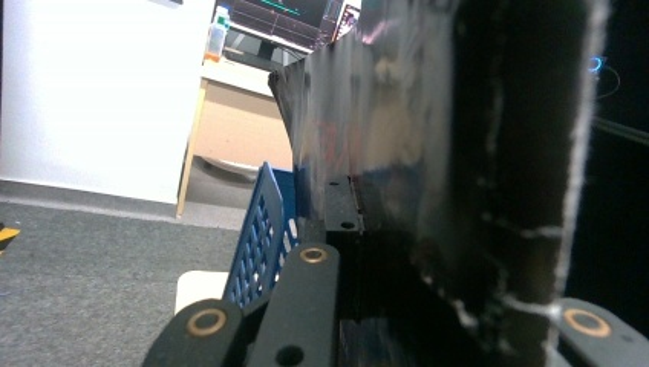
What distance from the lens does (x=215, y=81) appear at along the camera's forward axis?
1.408m

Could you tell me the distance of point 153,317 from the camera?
3.748 ft

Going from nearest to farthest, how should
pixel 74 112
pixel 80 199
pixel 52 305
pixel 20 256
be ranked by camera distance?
pixel 52 305, pixel 20 256, pixel 74 112, pixel 80 199

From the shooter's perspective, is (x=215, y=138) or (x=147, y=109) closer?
(x=147, y=109)

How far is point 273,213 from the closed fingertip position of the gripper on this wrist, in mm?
116

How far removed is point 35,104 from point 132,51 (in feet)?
1.387

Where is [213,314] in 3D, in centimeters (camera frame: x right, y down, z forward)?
(-2.1, 2.4, 6.1)

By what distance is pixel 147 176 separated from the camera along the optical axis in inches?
59.98

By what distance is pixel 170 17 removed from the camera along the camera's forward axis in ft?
4.094

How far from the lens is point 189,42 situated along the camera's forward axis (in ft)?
4.275

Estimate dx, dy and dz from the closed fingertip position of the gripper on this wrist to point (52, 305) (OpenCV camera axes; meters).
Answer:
(-0.883, 0.382, 0.943)

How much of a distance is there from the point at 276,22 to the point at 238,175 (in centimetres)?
101.1

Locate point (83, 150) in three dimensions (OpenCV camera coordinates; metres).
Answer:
(-1.020, -0.140, 1.391)

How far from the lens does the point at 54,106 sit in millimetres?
1282

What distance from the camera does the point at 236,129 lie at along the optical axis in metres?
1.532

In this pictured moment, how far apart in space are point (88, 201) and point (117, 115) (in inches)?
17.51

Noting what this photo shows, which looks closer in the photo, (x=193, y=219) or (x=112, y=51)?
(x=112, y=51)

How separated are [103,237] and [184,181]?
0.407 m

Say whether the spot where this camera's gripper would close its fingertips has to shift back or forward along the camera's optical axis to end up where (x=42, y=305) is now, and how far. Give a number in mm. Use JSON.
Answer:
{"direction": "forward", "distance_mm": 933}

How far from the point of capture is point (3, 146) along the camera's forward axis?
4.276 ft

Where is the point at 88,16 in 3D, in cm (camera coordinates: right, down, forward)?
(-84.6, -59.9, 117.6)

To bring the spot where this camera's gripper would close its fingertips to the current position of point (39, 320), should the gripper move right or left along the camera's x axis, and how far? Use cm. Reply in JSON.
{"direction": "left", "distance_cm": 87.9}

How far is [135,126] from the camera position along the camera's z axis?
140.1 cm

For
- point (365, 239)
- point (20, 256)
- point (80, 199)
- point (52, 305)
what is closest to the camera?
point (365, 239)

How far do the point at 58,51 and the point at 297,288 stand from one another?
1.576 metres

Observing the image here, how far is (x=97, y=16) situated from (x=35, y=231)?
33.77 inches
